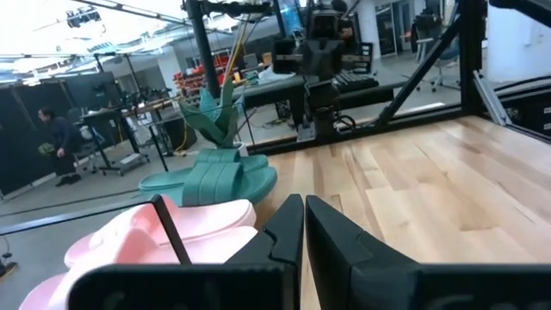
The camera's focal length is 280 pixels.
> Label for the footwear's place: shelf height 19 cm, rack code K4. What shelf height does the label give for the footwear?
19 cm
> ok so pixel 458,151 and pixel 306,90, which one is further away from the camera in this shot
It's pixel 306,90.
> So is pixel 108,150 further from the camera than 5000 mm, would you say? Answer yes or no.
no
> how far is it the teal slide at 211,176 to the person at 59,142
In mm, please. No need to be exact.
Roughly 4267 mm in a straight line.
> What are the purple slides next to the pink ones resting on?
There are no purple slides; the ones beside the pink pair are teal, on the wooden tabletop.
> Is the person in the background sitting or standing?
Sitting
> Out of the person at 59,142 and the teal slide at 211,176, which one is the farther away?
The person.
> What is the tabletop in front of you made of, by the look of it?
Light-coloured wood
